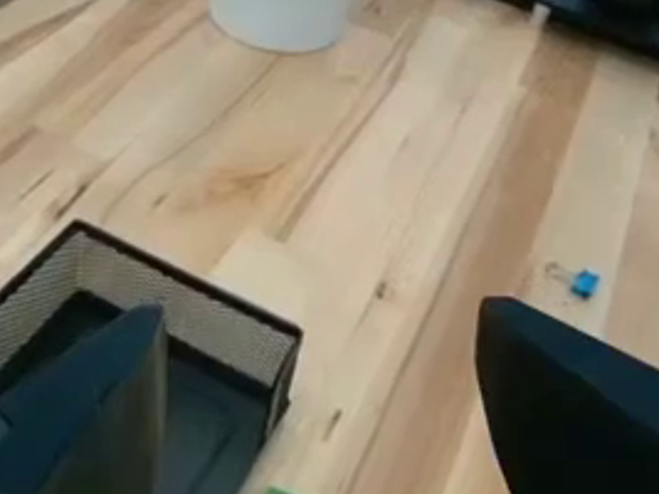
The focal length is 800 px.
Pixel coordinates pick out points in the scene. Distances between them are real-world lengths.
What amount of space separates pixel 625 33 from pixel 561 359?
21.43 inches

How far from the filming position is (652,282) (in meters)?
0.433

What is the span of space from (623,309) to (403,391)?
133 millimetres

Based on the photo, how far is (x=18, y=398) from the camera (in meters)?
0.074

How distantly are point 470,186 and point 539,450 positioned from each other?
372mm

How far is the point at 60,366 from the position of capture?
0.082m

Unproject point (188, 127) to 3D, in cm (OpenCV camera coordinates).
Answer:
(-7.9, -6.7, 44.1)

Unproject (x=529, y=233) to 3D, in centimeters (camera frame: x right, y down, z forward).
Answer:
(10.6, -0.8, 43.9)

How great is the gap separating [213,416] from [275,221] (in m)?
0.119

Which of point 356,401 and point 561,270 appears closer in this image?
point 356,401

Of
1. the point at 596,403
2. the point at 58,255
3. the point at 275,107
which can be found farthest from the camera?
the point at 275,107

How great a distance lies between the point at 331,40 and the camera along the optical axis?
0.522 metres

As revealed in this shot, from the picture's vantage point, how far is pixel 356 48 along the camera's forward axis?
0.528 metres

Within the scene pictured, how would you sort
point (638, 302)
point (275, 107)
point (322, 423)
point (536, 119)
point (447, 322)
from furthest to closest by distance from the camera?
point (536, 119)
point (275, 107)
point (638, 302)
point (447, 322)
point (322, 423)

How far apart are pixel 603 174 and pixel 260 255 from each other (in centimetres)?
22.6

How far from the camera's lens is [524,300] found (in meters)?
0.405

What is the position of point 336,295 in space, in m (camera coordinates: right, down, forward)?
(0.003, 0.022, 0.382)

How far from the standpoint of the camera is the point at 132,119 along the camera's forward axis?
1.425ft

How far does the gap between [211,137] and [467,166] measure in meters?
0.148

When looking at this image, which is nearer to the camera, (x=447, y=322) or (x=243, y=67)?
(x=447, y=322)

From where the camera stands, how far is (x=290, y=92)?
1.579 feet

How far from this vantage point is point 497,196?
45.5 cm

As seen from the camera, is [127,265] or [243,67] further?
[243,67]
